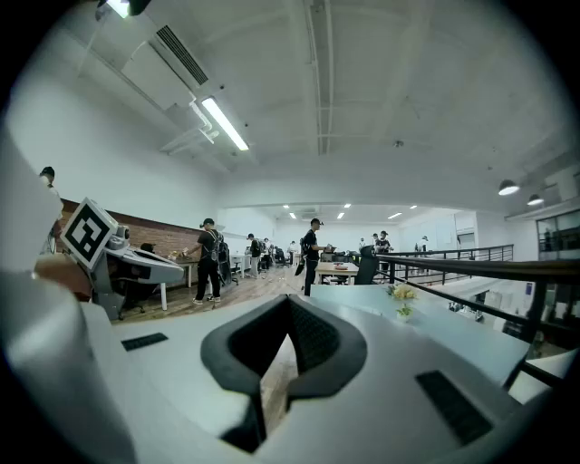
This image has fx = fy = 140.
* **depth reading for the surface at (x=189, y=183):** 2.66 m
* **depth reading for the surface at (x=390, y=203):** 2.76 m
* **depth reading for the surface at (x=244, y=272):** 4.65 m
* **depth reading for the surface at (x=185, y=165):** 2.45 m
* **depth reading for the surface at (x=357, y=113):** 1.94 m
* **depth reading for the surface at (x=280, y=238):** 5.93 m
* **depth at the surface at (x=178, y=214):** 2.43 m
* **the surface at (x=280, y=238) to the surface at (x=244, y=272) straight line:** 2.10 m
